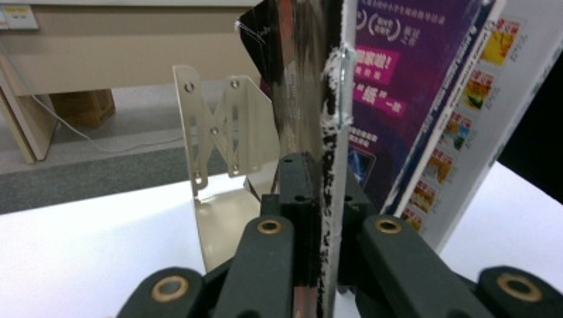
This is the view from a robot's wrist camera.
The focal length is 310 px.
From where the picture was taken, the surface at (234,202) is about 40 cm away.
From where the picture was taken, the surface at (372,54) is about 23 cm away.
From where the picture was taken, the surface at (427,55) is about 20 cm away.
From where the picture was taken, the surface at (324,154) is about 6 cm away.
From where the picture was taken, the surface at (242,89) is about 33 cm away.
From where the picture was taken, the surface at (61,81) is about 128 cm away.
